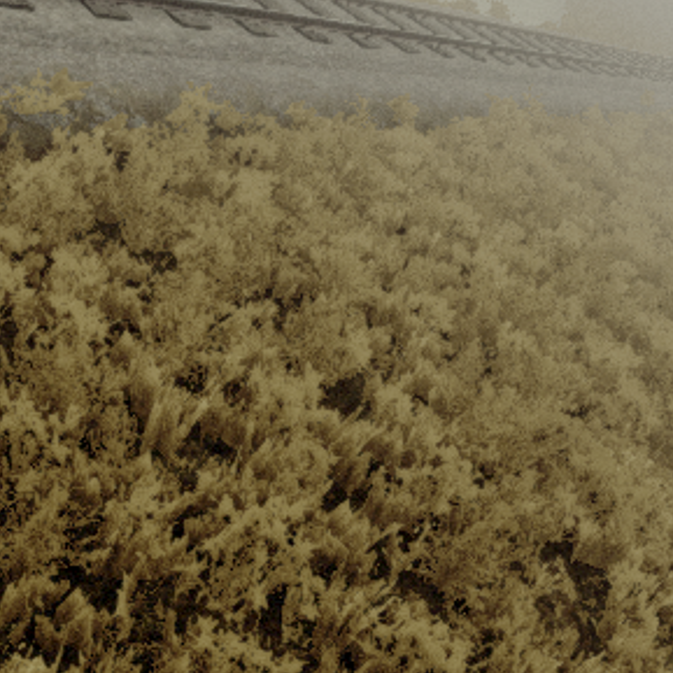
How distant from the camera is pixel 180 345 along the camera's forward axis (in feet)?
17.0

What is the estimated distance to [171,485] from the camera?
4.46 metres

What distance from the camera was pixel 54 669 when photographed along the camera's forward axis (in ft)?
11.8

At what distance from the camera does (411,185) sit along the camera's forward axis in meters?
9.00

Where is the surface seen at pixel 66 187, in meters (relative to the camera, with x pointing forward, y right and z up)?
(5.74, -2.09, 1.19)

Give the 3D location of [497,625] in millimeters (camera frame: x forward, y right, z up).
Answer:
(4555, 919, -1566)

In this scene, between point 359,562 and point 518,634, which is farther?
point 359,562

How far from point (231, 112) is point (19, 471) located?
4.93m

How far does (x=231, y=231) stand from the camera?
21.8ft

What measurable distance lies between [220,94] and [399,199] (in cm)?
244

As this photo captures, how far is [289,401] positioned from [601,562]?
8.51 feet

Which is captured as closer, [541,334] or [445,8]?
[541,334]

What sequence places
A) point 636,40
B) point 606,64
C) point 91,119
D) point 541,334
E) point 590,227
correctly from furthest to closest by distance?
1. point 636,40
2. point 606,64
3. point 590,227
4. point 541,334
5. point 91,119

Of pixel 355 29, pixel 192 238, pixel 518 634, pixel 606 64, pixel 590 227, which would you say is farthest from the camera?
pixel 606 64

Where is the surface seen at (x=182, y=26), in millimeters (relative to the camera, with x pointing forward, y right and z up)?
(9101, -1980, 4007)

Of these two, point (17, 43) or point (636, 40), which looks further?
point (636, 40)

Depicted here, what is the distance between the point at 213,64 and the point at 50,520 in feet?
21.9

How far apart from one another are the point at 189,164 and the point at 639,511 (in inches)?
203

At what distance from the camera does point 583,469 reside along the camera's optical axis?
5.86 metres

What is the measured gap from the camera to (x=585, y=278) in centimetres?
854

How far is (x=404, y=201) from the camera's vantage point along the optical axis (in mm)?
8634

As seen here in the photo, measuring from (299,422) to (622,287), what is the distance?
5212 millimetres

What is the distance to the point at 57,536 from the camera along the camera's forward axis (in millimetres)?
3824
